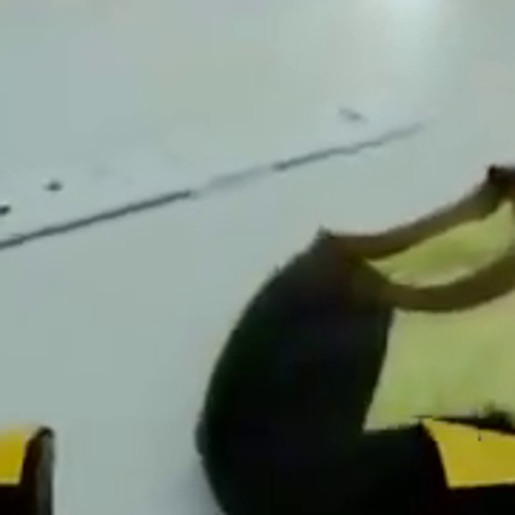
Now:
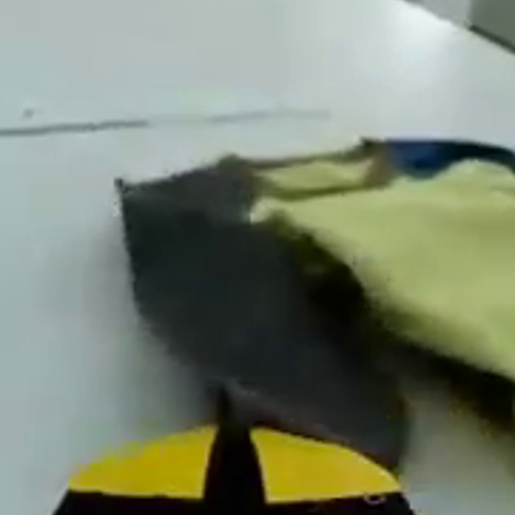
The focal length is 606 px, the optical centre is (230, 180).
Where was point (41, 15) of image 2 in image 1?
[9, 44]
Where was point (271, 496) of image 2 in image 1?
on the gripper
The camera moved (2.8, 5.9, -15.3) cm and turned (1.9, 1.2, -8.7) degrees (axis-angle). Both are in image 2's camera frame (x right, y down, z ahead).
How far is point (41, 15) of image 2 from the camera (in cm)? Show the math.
In image 1: (9, 44)
Lens distortion: too large to triangulate
Depth by eye ≈ 74.0 cm
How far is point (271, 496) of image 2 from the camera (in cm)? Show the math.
In image 1: it moves with the camera, so can't triangulate
Depth by eye ≈ 8.8 cm
